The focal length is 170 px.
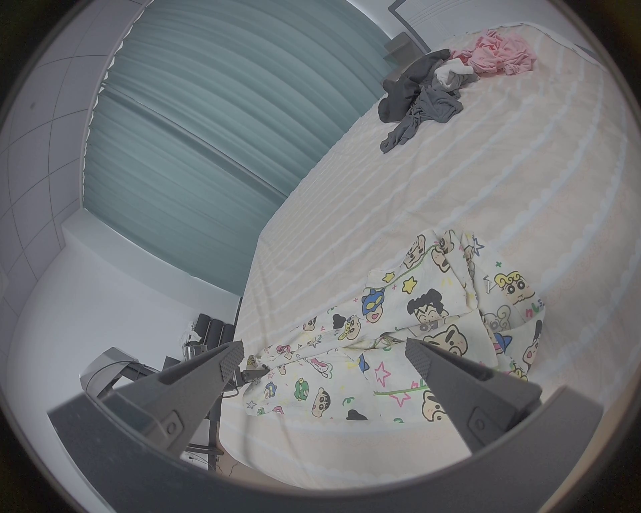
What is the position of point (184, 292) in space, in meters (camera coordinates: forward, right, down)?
(1.816, -1.698, 0.437)

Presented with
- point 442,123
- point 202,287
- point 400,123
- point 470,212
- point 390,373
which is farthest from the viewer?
point 202,287

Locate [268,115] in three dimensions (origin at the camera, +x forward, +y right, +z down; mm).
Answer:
(1084, -398, -1110)

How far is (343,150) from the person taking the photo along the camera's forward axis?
824mm

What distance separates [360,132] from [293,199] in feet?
1.910

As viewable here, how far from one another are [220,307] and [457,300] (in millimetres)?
2470

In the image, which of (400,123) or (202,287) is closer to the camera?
(400,123)

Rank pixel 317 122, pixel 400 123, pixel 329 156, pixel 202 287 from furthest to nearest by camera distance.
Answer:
pixel 202 287 > pixel 317 122 > pixel 329 156 > pixel 400 123

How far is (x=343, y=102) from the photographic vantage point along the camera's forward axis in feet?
3.572

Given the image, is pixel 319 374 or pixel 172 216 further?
pixel 172 216

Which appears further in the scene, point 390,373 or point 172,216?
point 172,216

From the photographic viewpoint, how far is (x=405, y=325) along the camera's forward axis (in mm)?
190

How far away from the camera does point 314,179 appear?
0.965 m

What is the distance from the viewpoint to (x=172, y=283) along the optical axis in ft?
5.743

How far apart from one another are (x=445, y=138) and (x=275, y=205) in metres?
1.511

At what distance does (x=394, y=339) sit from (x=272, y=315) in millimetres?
423

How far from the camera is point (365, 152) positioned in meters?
0.596

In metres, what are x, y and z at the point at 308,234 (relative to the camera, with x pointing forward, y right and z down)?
(0.626, -0.041, -0.083)

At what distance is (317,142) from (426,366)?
5.195 ft

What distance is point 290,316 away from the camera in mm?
451

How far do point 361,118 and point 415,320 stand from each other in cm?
120.4

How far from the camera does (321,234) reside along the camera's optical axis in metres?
0.543

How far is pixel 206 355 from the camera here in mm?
64
